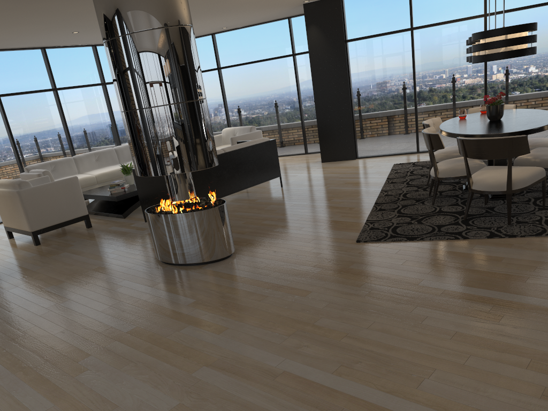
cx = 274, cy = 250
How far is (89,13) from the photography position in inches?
241

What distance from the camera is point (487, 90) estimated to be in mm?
7710

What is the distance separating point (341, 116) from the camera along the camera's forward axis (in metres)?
8.53

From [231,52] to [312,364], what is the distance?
895 centimetres

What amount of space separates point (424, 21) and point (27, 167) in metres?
7.04

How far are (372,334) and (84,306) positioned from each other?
2.47 meters

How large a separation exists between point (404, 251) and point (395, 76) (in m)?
5.10

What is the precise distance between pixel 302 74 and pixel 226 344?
26.3ft

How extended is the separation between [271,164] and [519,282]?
14.9ft

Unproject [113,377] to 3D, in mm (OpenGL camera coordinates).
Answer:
(-969, -766, -2855)

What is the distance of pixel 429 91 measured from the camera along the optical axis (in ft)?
26.3

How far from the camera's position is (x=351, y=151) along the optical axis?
870cm

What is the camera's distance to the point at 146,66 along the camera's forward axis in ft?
12.9

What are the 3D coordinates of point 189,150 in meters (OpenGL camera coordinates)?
(-0.74, 0.89, -4.15)

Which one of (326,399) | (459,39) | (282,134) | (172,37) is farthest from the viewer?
(282,134)

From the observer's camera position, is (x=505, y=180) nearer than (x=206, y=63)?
Yes

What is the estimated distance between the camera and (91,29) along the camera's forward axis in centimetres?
728

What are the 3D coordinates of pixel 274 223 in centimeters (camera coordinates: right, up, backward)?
(1, 32, -551)

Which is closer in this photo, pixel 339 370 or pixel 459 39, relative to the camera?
pixel 339 370

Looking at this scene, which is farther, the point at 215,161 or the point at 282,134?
the point at 282,134

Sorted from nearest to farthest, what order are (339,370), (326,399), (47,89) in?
1. (326,399)
2. (339,370)
3. (47,89)

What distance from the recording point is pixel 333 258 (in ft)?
13.7

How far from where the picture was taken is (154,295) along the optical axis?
398 cm
